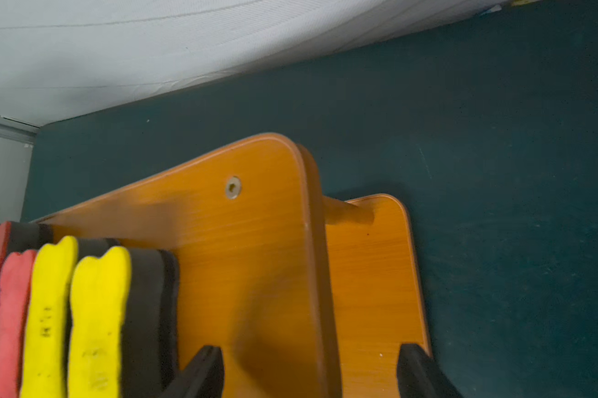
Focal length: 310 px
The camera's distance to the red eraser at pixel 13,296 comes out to 154 mm.
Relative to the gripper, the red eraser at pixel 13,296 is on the left.
